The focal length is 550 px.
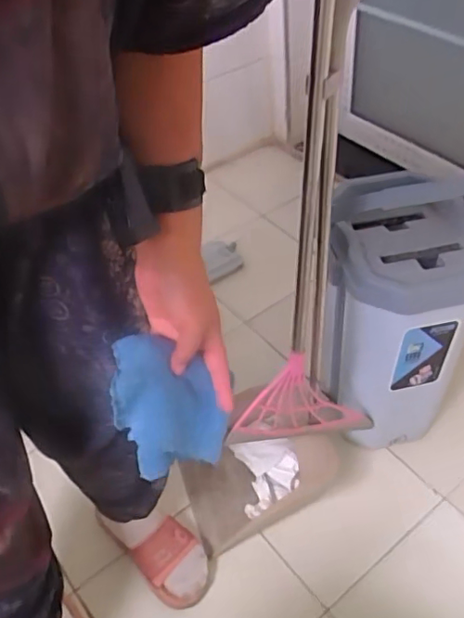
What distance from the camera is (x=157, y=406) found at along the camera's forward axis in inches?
19.67

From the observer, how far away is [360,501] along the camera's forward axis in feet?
3.180

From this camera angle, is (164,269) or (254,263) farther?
(254,263)

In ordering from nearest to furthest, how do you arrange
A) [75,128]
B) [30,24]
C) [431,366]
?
[30,24] < [75,128] < [431,366]

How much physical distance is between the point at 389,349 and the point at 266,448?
318 mm

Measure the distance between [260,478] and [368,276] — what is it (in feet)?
1.476

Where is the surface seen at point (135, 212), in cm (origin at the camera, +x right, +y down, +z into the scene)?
(-7.0, -7.0, 43.0)

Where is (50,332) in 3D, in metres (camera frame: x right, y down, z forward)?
(-0.183, 0.026, 0.578)

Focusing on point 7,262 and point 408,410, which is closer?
point 7,262

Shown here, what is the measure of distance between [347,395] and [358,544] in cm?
27.1

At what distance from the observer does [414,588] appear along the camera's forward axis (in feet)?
2.878

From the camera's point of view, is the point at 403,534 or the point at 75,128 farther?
the point at 403,534

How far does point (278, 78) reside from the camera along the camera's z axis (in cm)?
173.7

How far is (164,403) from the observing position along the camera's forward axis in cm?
49.8

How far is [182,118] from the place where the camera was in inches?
17.63

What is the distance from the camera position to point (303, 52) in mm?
1701

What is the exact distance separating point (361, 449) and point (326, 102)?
67.4cm

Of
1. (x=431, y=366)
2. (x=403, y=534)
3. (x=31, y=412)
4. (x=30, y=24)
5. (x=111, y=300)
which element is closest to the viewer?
(x=30, y=24)

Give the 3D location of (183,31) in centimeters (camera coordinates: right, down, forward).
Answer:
(-3.0, -18.0, 38.9)

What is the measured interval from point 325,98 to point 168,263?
0.219 metres

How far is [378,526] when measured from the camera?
95.2 centimetres

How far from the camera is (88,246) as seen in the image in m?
0.547

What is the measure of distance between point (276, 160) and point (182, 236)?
136.7cm
